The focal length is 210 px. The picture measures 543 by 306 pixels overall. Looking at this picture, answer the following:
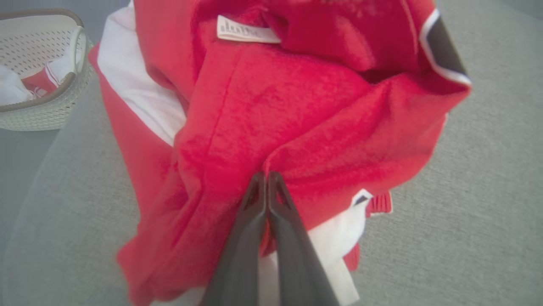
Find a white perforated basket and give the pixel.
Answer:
(38, 72)

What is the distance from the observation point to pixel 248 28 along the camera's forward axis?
4.65 inches

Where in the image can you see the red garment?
(297, 114)

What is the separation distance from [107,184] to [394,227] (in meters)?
0.194

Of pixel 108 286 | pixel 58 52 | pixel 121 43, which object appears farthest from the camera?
pixel 58 52

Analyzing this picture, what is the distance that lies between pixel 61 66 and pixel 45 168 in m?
0.539

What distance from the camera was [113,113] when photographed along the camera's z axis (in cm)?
14.2

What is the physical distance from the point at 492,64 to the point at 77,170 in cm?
35.9

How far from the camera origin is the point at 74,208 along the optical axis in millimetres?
133

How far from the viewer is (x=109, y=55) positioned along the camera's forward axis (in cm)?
14.3

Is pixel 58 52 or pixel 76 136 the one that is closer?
pixel 76 136

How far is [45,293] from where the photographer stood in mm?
124

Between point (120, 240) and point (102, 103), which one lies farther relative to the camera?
point (102, 103)

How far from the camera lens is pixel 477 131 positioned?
15.9 cm

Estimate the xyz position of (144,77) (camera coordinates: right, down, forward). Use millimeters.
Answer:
(-86, -57, 137)

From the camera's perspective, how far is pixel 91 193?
13.5 centimetres

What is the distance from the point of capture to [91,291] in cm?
12.3

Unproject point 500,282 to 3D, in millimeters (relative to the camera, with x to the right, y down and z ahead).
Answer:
(160, 83, 134)

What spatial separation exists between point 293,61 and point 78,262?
18.3cm
